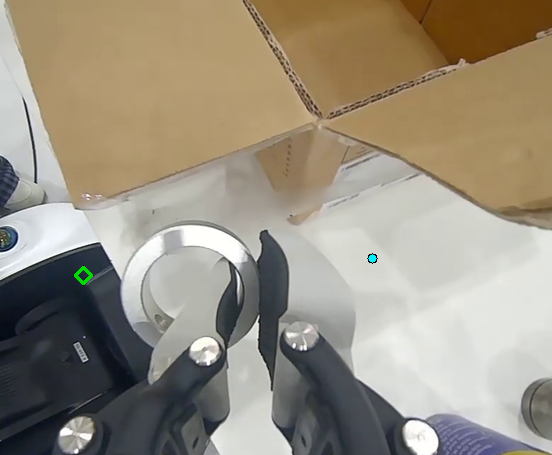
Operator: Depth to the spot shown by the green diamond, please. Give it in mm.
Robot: 640
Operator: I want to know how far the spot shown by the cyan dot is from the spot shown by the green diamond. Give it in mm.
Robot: 574
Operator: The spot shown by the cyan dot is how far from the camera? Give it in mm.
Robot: 323
